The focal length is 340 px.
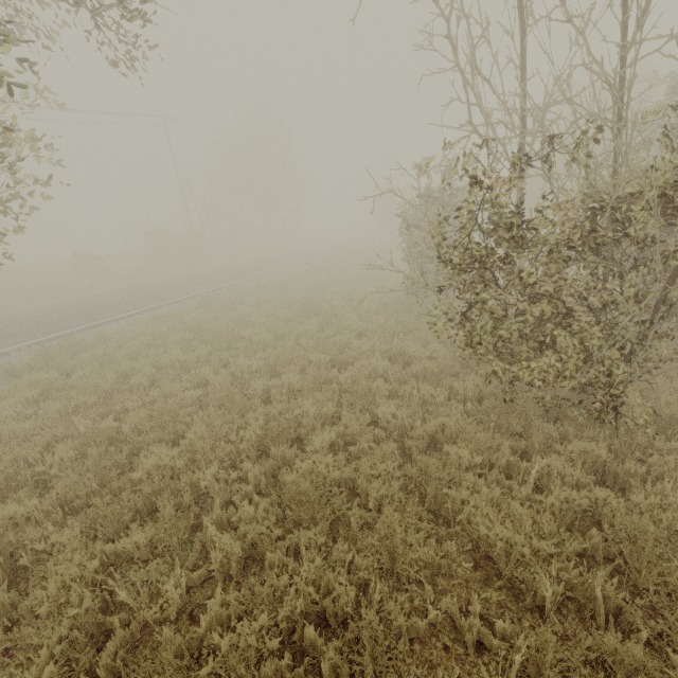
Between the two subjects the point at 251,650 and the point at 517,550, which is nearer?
the point at 251,650

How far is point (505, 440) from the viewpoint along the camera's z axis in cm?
483

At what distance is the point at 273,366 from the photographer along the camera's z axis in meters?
8.05

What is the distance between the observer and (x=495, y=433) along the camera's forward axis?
4.99 m

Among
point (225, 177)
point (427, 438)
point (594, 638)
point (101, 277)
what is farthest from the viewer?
point (225, 177)

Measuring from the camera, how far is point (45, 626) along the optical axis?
3000mm

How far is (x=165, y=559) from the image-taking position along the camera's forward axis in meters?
3.88

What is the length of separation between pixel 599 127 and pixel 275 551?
576cm

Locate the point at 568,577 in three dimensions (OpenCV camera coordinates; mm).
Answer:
(2167, 2257, 3203)

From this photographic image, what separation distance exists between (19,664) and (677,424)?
8.02 meters

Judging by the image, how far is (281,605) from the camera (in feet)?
9.85

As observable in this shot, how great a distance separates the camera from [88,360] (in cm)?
903

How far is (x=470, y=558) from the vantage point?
3.60m

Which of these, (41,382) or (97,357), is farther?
(97,357)

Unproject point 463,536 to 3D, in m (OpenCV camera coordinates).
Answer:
(1.41, 2.24, 3.84)

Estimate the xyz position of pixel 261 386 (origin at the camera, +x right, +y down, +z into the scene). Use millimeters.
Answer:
(-1583, 958, 6891)

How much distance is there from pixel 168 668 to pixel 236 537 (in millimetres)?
1284

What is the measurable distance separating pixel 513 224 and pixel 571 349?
175 cm

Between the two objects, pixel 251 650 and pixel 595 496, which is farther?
pixel 595 496

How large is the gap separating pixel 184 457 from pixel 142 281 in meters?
22.1

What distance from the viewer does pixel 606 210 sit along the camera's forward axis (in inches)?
150

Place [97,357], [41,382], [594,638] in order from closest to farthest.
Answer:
[594,638] < [41,382] < [97,357]
